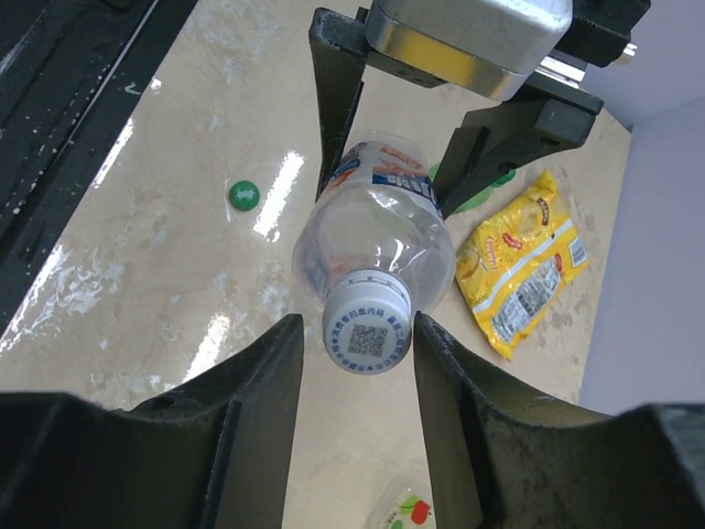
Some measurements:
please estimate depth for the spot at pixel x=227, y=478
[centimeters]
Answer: ~6.5 cm
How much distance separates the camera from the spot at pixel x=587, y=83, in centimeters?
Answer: ~76.5 cm
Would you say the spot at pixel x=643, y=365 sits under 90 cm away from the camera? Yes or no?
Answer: yes
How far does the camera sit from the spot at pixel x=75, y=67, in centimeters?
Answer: ~39.0 cm
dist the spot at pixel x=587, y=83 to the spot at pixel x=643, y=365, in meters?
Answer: ~0.493 m
